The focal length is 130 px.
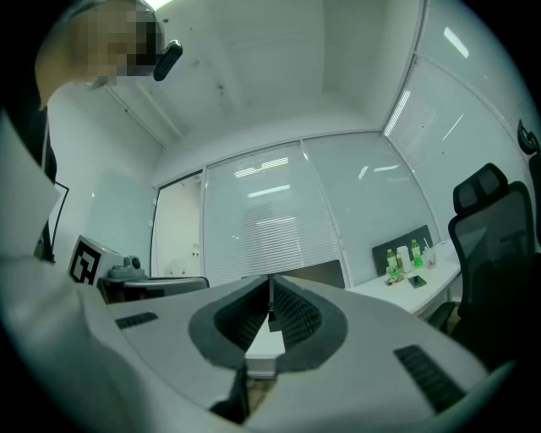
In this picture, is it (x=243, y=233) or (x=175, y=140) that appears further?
(x=175, y=140)

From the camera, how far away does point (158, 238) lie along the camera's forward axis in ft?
5.127

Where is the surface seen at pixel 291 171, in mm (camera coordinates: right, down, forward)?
(228, -462, 1300)

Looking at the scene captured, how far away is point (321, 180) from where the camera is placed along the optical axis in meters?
1.191

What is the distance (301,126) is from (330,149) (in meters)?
0.540

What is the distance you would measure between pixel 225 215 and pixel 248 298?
1247mm

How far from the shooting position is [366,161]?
3.883ft

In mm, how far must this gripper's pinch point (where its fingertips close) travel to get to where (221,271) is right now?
1132

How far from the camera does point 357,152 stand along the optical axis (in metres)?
1.237

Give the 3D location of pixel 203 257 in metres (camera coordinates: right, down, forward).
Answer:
(-0.639, 0.412, 1.117)

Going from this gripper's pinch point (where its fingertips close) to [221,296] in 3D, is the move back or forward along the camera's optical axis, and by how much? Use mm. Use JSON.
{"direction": "back", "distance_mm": 37}

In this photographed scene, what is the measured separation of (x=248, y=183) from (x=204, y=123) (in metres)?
1.815

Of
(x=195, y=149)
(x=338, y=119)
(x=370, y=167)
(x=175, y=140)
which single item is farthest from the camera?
(x=175, y=140)

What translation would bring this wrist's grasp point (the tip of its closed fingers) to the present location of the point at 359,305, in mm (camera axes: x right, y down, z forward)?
(57, -2, -53)

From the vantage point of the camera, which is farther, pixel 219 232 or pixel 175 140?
pixel 175 140

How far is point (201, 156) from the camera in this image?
1610 mm

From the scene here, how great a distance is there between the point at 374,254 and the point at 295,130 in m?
1.646

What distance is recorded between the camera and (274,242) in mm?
1078

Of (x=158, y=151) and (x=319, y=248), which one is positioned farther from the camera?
(x=158, y=151)

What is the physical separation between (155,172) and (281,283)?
2766 millimetres

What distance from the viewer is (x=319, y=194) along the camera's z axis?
115.0 cm

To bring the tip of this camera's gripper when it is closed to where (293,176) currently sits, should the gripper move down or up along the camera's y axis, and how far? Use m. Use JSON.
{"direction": "up", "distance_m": 0.451}

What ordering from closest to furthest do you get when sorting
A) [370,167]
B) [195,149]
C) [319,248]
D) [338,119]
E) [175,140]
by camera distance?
[319,248]
[370,167]
[338,119]
[195,149]
[175,140]

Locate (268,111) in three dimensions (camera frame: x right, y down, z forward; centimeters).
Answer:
(-2.1, -168.5, 174.0)

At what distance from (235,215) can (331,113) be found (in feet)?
6.635

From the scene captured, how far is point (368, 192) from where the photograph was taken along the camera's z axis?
106.4 cm

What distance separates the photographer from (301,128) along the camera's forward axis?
1.484 meters
